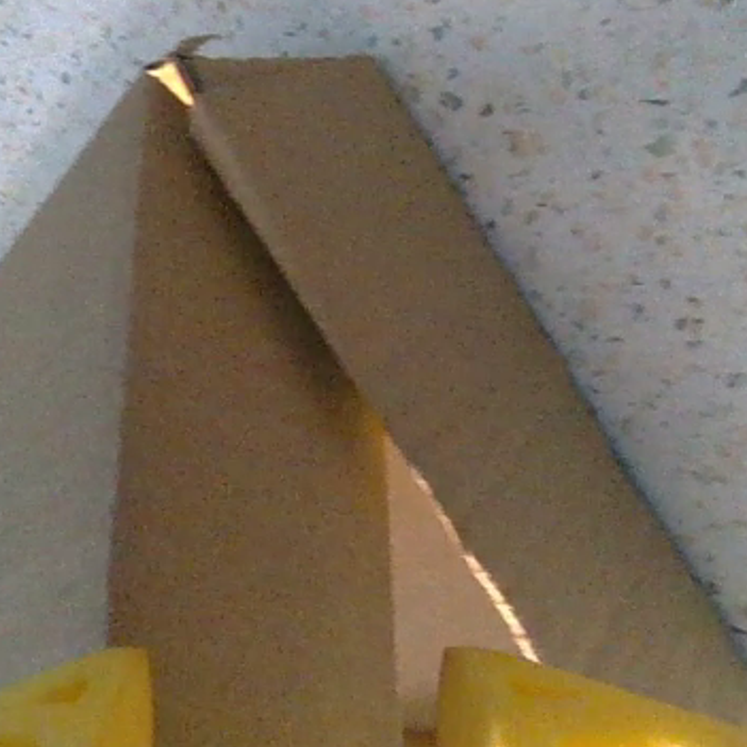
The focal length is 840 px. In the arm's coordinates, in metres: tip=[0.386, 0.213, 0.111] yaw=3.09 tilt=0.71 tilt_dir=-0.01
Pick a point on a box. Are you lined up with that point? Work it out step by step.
Box: pixel (139, 452)
Where the gripper would land if lowered straight down: (628, 374)
Gap right in the image ≈ -0.038 m
Gap up in the image ≈ 0.011 m, ignoring height (the point only appears below the landing spot because of the viewpoint)
Image right, in the arm's axes = (cos(yaw), sin(yaw)) = (cos(3.09), sin(3.09)) = (-0.999, 0.052)
Image up, in the arm's axes = (-sin(yaw), cos(yaw)) = (-0.052, -0.999)
Move = gap right × image right + gap up × image up = -0.038 × (-0.999, 0.052) + 0.011 × (-0.052, -0.999) = (0.037, -0.013) m
Goal = tip + move = (0.386, 0.213) + (0.037, -0.013) = (0.423, 0.200) m
Distance to move = √(0.037² + (-0.013)²) = 0.039 m
Lined up (within 0.02 m)? 0.039 ≥ 0.02, so no
